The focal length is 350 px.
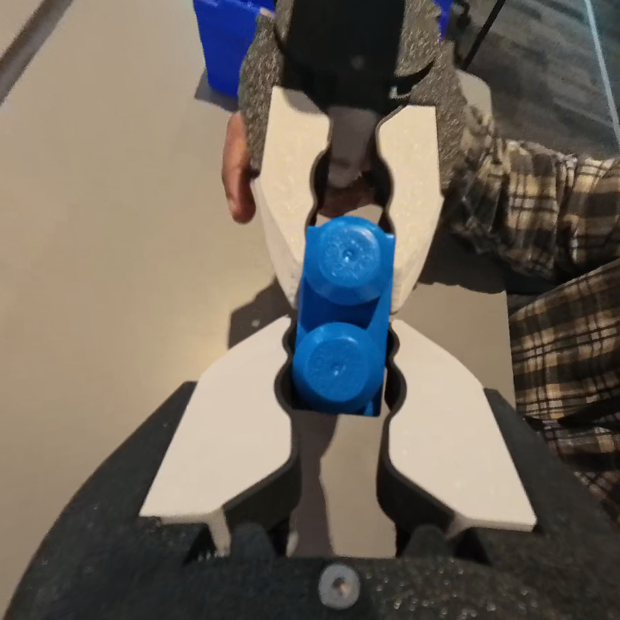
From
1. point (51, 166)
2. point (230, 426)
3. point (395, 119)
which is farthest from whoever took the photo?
point (51, 166)

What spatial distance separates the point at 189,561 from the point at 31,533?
285mm

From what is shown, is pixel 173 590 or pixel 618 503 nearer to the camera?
pixel 173 590

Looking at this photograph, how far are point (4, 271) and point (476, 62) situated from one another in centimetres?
251.5

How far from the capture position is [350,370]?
95mm

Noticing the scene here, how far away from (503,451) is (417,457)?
0.063ft

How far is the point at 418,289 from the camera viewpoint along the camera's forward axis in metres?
0.399

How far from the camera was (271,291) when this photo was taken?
1.195 feet

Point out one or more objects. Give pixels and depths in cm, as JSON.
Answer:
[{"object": "blue bin", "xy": [225, 13], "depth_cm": 38.6}, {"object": "blue mega block", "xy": [345, 258], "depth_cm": 9.7}]

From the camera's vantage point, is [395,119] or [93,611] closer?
[93,611]

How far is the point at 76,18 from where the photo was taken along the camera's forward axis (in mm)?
476

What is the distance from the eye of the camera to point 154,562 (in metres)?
0.053

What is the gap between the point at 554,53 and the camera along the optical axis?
231.1 centimetres

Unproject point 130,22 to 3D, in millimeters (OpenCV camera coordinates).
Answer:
(-210, -340, 491)

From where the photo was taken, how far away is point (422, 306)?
0.390 m

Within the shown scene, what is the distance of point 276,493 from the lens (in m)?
0.067

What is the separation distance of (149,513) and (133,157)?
1.380 ft

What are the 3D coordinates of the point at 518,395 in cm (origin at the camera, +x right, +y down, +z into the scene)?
(26.6, 11.1, 40.0)
